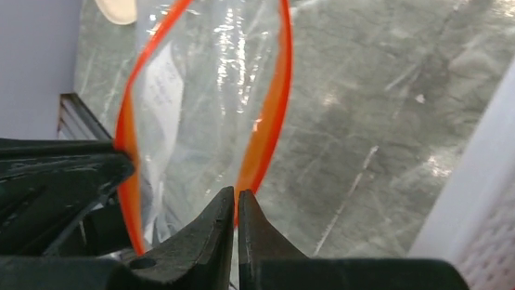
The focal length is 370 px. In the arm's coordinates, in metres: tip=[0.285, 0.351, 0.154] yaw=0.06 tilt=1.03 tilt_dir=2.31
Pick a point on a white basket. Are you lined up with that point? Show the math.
White basket: pixel (481, 225)
Going straight down, the gripper lands at: (391, 158)
Offset right in the image: about 0.078 m
Offset up in the image: about -0.003 m
Image right, in the arm's axes = (cos(yaw), sin(yaw)) = (cos(0.06), sin(0.06)) = (0.998, 0.060)
Image up, in the arm's axes = (-sin(yaw), cos(yaw)) = (-0.060, 0.998)
Move = offset right * image right + offset up * image up = 0.078 * (0.998, 0.060) + (-0.003) * (-0.060, 0.998) = (0.078, 0.002) m
Goal = tip + move = (0.285, 0.351) + (0.078, 0.002) = (0.363, 0.353) m
Distance to move = sqrt(0.078^2 + 0.002^2) = 0.078 m
Lined up (within 0.02 m)? 0.078 >= 0.02, so no
